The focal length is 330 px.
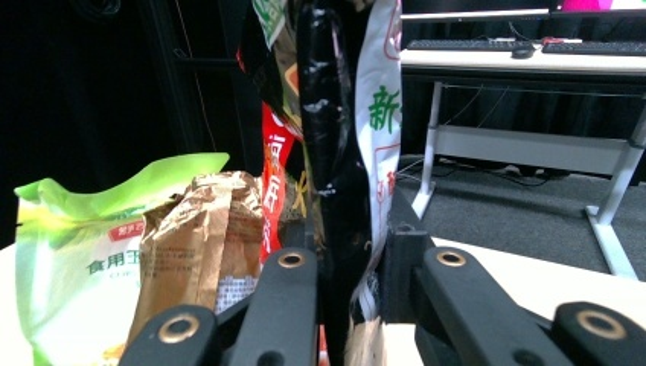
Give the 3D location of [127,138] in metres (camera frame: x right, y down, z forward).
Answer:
(-0.802, -0.184, 1.355)

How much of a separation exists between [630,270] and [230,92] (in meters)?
1.698

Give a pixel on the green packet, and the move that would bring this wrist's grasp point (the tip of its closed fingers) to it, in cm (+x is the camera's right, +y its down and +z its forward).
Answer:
(84,258), offset (-16.4, 4.3, 10.2)

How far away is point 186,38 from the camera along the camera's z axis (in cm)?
134.7

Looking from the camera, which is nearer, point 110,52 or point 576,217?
point 110,52

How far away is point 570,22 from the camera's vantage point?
1277 millimetres

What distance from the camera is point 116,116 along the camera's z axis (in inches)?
51.21

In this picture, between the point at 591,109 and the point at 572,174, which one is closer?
the point at 591,109

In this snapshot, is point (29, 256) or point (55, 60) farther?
point (55, 60)

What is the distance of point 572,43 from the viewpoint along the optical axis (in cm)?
117.5

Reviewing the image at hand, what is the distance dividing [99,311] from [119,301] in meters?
0.013

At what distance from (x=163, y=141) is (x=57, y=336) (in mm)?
1437

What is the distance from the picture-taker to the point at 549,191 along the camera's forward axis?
1.760 meters

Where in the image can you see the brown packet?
(201,244)

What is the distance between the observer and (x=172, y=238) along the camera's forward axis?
0.160 metres

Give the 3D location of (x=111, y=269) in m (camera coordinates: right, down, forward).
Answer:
(-0.149, 0.061, 0.233)

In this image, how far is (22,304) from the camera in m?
0.209

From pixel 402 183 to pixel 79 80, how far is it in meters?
1.524

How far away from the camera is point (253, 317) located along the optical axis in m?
0.056
